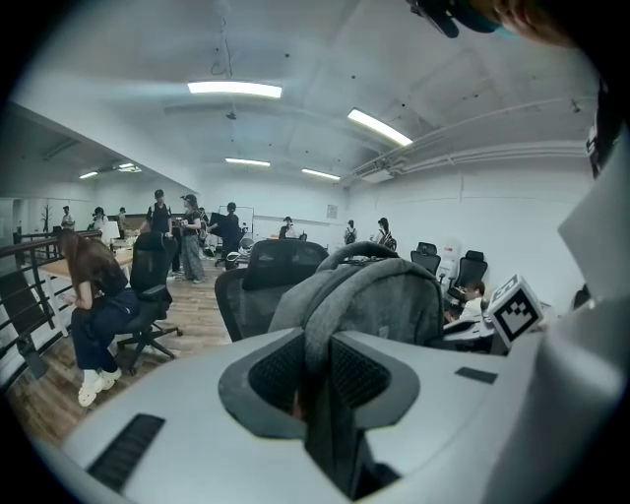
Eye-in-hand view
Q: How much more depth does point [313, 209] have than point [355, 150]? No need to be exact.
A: It's 2.1 m deeper.
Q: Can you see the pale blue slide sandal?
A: Nope.
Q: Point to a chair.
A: [281, 271]
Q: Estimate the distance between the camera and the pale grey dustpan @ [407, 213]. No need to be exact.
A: No pale grey dustpan in view, so I can't say.
